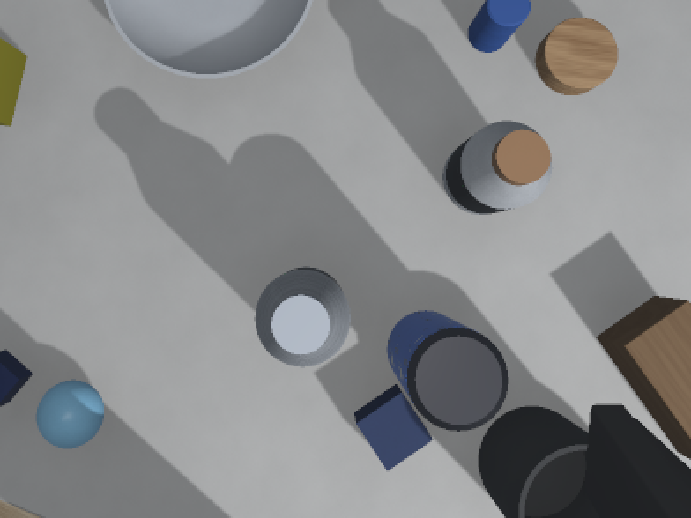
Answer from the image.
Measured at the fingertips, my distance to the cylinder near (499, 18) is 428mm.
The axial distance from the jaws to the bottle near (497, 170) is 326mm.
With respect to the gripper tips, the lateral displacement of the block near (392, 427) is 68mm to the right.
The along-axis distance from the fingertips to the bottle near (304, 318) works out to 278mm.
